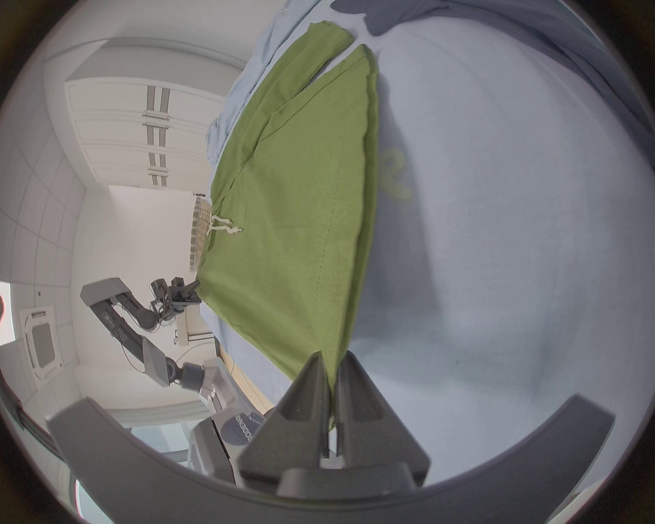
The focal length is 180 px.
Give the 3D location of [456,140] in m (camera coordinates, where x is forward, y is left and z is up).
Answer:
(0.064, -0.064, 0.060)

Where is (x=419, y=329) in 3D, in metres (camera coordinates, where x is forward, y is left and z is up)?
(0.078, -0.046, -0.033)

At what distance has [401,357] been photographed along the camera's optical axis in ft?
0.274

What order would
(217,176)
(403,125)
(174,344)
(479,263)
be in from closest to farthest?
1. (479,263)
2. (403,125)
3. (217,176)
4. (174,344)

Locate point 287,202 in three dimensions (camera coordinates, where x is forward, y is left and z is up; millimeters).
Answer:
(155, 36, 55)

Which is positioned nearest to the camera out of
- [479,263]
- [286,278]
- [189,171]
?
[479,263]

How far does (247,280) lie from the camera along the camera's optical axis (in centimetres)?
20.8

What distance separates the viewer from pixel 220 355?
3.000 metres

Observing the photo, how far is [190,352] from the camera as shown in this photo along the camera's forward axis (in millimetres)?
2578

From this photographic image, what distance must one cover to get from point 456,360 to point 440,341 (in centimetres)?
1.2

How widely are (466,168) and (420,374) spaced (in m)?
0.103

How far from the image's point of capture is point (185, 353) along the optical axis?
2.500 meters

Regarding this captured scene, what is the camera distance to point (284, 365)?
14.0cm

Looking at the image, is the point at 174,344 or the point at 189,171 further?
the point at 174,344

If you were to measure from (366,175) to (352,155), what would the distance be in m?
0.019

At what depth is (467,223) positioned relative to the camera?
64 millimetres

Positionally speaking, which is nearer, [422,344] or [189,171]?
[422,344]

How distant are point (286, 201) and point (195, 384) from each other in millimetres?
539

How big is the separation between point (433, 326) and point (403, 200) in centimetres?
6.6

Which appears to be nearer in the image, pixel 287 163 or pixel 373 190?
pixel 373 190

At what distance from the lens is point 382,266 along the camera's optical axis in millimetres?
96

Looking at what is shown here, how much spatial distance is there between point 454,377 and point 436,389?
0.012 m

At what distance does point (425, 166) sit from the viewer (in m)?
0.078
